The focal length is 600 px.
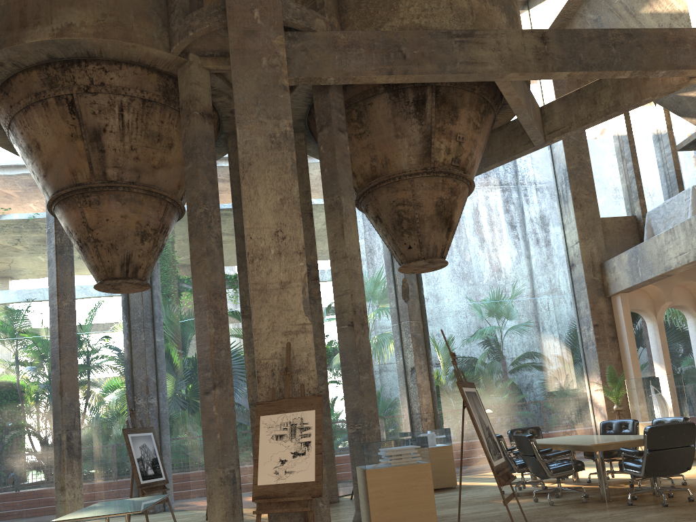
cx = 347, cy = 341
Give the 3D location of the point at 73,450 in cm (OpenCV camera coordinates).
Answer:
(-460, 183, 998)

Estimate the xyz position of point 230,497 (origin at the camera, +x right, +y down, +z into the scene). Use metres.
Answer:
(-1.45, 1.92, 7.37)

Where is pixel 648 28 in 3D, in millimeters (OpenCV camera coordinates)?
(4260, -4442, 8479)

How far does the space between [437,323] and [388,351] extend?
7907 millimetres

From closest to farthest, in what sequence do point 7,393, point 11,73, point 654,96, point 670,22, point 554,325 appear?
point 11,73, point 654,96, point 670,22, point 7,393, point 554,325

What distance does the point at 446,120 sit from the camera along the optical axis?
888 centimetres

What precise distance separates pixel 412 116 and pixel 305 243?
2689mm

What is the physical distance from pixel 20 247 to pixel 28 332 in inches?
364

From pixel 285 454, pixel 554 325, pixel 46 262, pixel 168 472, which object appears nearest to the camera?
pixel 285 454

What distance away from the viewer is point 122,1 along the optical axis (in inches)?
303

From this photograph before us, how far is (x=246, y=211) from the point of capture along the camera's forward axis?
21.0 feet

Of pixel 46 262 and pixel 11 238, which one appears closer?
pixel 11 238

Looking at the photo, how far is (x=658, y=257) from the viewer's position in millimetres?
10745

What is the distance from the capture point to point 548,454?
7352 mm

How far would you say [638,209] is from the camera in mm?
12850

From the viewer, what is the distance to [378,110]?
8.83 meters

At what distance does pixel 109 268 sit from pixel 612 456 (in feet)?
25.5

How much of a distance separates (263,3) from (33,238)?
137ft

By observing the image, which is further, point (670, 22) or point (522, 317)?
point (522, 317)

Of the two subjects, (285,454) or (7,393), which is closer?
(285,454)

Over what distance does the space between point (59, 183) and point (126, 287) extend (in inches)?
67.7

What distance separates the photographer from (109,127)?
322 inches

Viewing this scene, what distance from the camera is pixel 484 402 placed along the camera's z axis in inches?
1883
